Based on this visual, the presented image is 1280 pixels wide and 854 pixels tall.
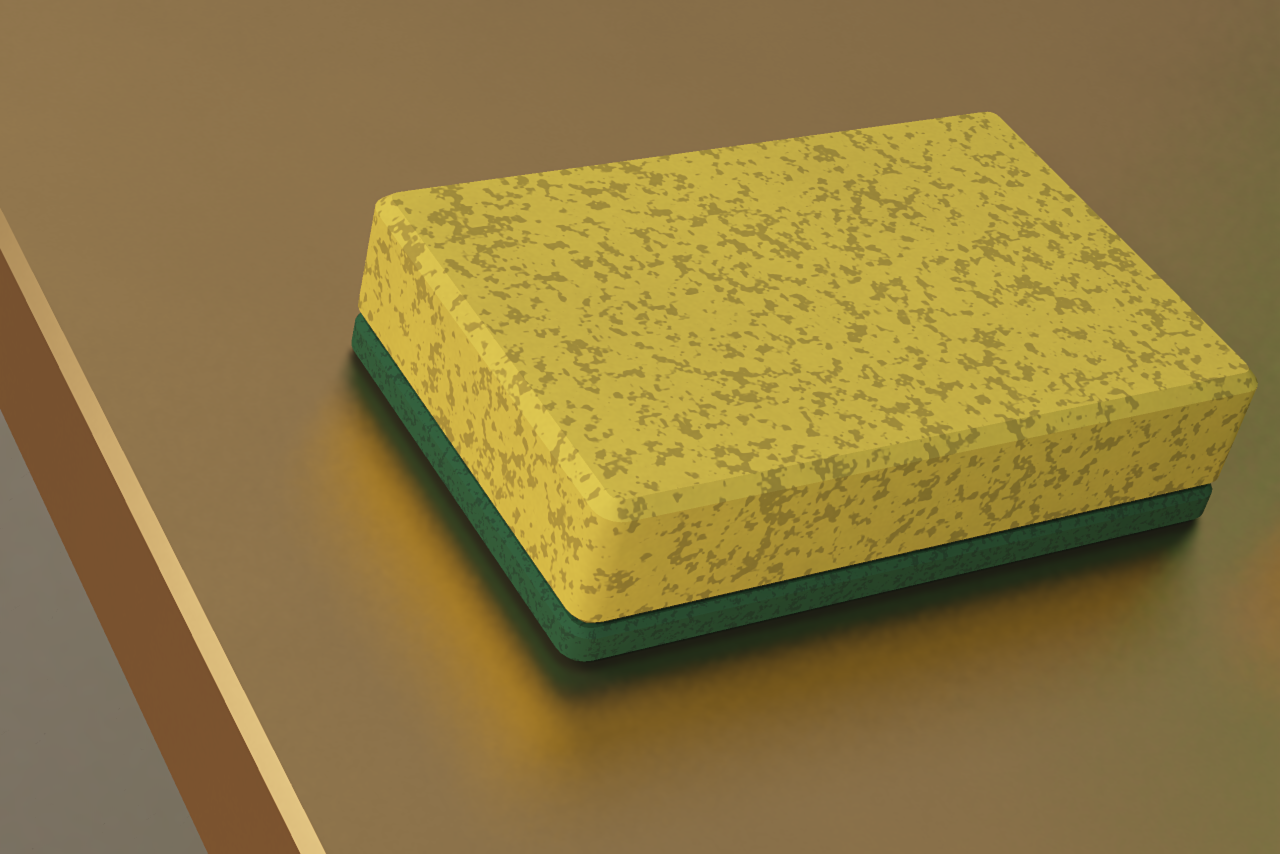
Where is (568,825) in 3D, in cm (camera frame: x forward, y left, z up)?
(34.7, 0.9, -4.9)

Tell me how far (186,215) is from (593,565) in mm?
106

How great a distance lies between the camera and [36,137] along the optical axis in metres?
0.437

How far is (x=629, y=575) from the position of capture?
362 millimetres

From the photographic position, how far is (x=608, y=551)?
35.7cm

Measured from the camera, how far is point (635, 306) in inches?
15.24

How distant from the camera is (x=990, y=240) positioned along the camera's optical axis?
41.8 centimetres

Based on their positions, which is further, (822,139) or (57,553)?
(57,553)

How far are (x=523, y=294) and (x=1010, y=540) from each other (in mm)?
77

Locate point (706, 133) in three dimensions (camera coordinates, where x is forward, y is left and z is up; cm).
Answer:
(47.7, -1.1, 4.9)

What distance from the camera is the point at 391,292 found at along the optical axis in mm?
395

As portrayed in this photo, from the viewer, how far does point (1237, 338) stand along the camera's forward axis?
461 mm

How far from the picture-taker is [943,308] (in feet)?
1.318

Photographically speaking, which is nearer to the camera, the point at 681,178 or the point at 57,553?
the point at 681,178

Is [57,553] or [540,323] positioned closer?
[540,323]

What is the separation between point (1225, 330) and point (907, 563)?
98 mm

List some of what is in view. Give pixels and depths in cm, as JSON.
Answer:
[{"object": "sponge", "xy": [787, 374], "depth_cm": 38.2}]

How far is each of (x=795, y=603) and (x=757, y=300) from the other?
0.043m
